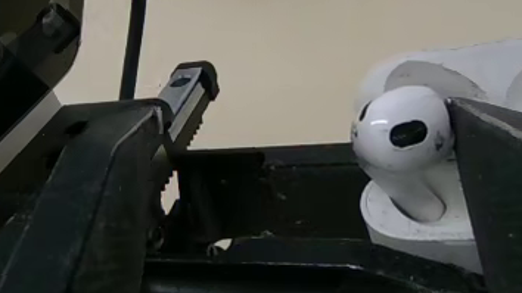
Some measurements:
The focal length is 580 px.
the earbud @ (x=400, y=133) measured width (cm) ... 1.6
